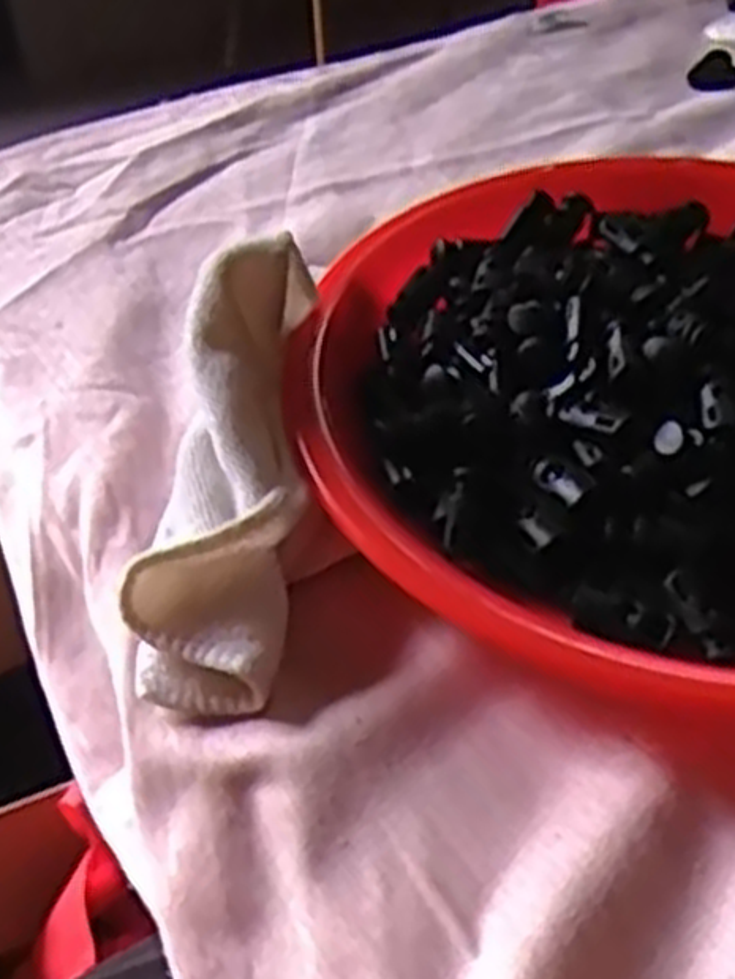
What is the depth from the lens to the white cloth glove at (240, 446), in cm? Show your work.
Edge pixels: (292, 236), (178, 717)
Real size across the line of sight: about 14.8 cm
Size in the image = sqrt((292 - 178)^2 + (717 - 236)^2) = 494 px
Focal length: about 1210 px
Depth = focal length * real size / size in the image = 1210 * 14.8 / 494 = 36.3 cm
